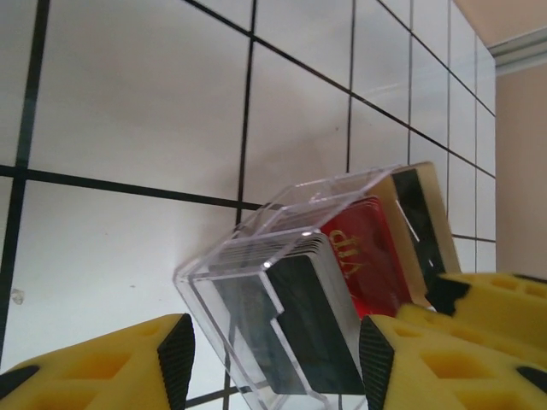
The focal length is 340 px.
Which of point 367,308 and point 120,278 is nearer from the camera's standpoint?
point 120,278

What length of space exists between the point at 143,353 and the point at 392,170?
0.489 feet

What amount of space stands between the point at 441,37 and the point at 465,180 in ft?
0.58

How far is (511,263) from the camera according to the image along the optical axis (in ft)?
1.77

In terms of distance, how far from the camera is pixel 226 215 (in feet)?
0.60

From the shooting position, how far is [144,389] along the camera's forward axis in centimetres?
6.2

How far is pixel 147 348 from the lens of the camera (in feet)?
0.23

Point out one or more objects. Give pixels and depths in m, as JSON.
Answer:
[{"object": "dark card", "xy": [313, 334], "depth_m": 0.150}, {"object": "red card", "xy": [372, 265], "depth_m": 0.171}, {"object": "rack", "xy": [255, 283], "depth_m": 0.142}, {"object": "tan-gold card", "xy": [423, 213], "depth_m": 0.178}]

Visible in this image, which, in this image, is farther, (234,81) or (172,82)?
(234,81)

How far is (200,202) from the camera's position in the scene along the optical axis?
17.1 cm

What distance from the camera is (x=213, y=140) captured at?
178mm

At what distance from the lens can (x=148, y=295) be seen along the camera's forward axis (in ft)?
0.50

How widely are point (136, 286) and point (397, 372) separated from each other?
117 mm

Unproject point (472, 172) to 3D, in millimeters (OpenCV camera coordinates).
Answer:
(271, -46, 453)

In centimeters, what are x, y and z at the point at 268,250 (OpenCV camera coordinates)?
(-0.1, 1.9, 15.0)

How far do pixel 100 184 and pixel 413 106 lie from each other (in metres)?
0.31

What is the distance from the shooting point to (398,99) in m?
0.32

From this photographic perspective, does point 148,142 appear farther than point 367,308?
No
